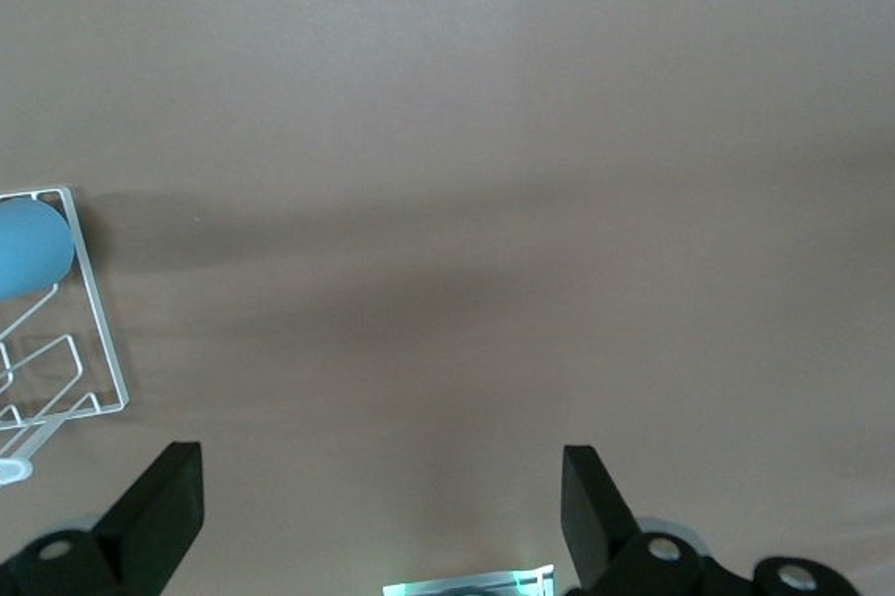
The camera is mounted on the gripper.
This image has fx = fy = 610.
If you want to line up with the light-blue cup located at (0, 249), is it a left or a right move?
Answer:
Left, judging by the image.
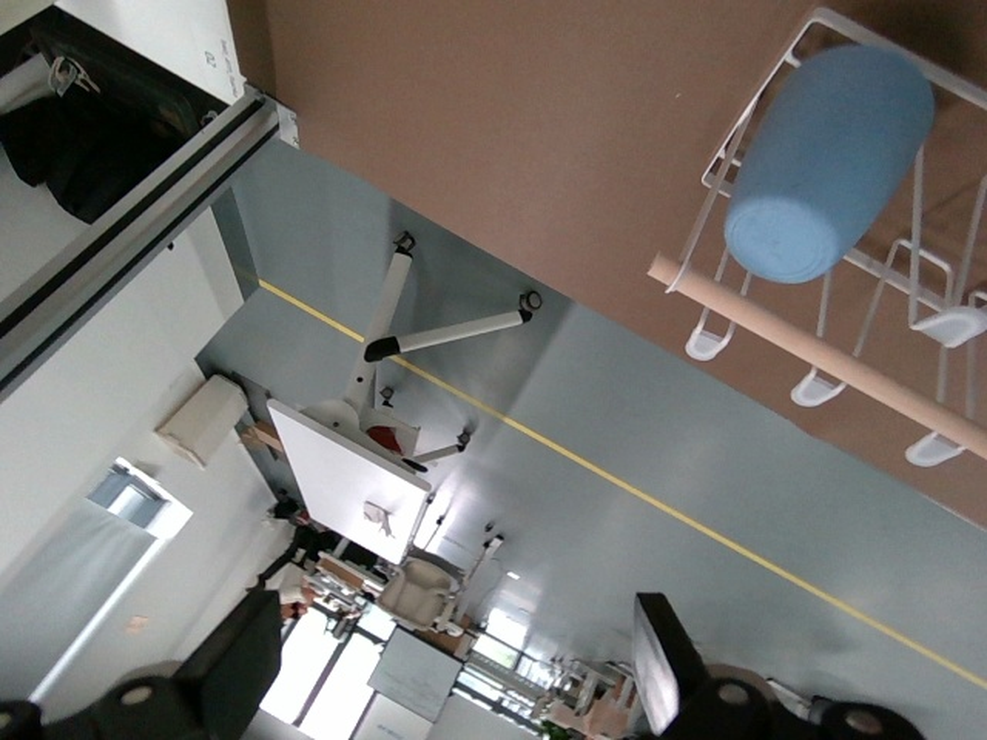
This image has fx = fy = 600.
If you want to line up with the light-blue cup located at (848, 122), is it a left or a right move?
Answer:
Right, judging by the image.
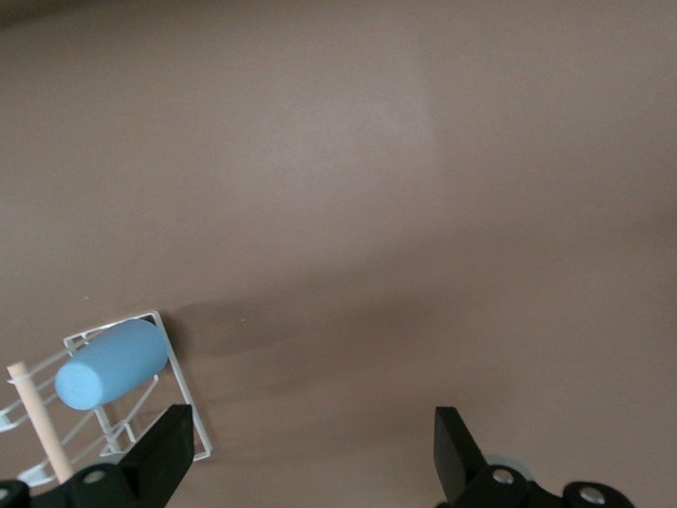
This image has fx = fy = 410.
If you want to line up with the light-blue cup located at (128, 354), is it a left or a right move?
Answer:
Left, judging by the image.
